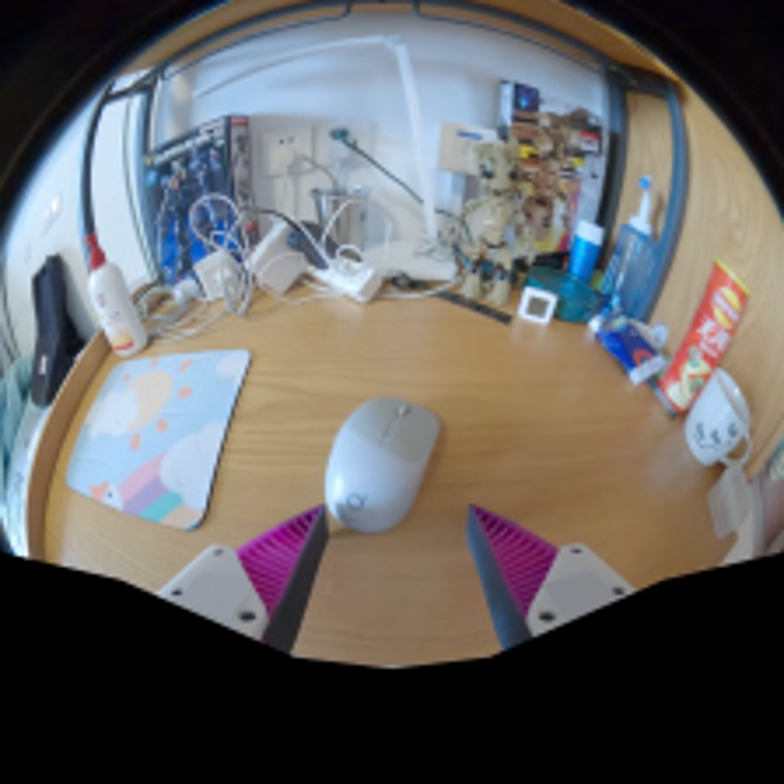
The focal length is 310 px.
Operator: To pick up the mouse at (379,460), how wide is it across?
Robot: ~6.1 cm
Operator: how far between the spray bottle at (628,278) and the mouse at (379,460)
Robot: ~47.1 cm
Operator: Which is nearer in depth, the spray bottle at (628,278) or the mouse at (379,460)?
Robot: the mouse
